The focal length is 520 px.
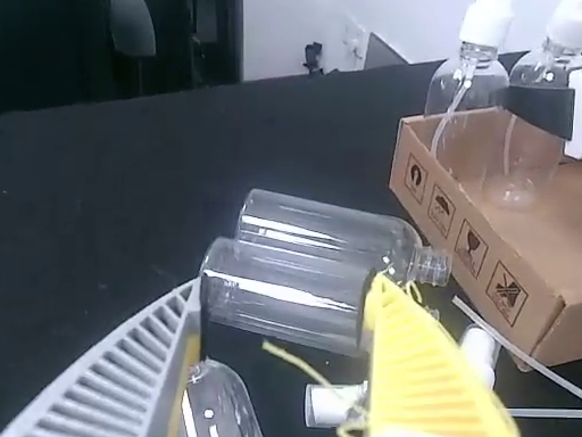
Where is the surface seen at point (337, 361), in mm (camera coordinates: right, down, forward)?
(24, 74, 267)

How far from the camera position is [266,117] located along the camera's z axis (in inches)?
18.94

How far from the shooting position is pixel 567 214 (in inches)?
14.49

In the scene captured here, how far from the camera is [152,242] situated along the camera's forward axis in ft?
1.108

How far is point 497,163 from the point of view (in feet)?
1.164

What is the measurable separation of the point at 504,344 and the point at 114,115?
1.236 ft

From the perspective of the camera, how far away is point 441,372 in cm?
9.6

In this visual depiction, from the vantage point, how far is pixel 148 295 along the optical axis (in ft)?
0.989

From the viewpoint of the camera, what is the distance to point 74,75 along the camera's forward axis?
0.688 metres

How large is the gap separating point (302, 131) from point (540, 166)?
0.197 metres

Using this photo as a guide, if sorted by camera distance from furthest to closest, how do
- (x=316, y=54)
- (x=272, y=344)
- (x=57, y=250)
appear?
(x=316, y=54), (x=57, y=250), (x=272, y=344)

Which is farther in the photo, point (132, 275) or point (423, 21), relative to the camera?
point (423, 21)

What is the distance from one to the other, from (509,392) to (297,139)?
26.6 centimetres

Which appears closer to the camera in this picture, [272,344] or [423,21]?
[272,344]

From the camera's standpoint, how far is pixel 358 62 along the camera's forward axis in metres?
1.321

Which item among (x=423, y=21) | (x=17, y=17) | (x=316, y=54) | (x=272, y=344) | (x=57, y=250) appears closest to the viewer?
(x=272, y=344)

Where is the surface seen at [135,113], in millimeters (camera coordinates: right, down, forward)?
(-147, -100, 480)

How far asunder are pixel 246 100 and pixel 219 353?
0.993 feet

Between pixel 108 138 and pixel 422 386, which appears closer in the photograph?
pixel 422 386

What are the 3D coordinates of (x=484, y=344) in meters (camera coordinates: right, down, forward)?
(0.101, 0.066, 0.276)

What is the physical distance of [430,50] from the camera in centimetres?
104.5

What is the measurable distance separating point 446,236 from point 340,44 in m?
1.175

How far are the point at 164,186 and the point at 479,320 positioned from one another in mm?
239
